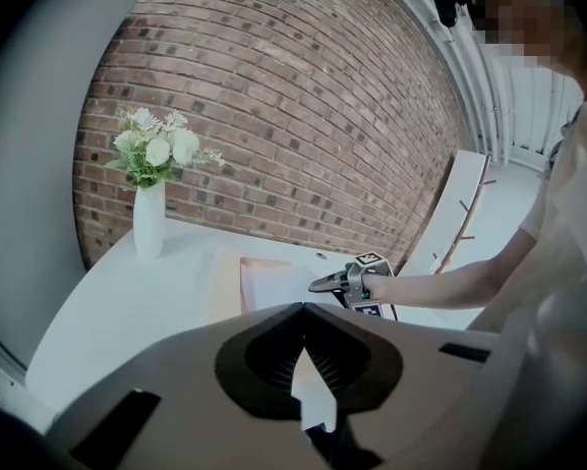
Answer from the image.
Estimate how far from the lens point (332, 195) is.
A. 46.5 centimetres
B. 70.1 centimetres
B. 70.1 centimetres
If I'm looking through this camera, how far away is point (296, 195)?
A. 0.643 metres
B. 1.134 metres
A. 0.643 metres
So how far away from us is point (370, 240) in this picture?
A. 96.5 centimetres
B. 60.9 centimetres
A. 96.5 centimetres
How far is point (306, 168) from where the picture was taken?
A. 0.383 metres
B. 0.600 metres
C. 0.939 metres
B. 0.600 metres
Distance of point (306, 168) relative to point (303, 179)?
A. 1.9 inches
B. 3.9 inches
A. 1.9 inches
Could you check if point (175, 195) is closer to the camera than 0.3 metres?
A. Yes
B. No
B. No
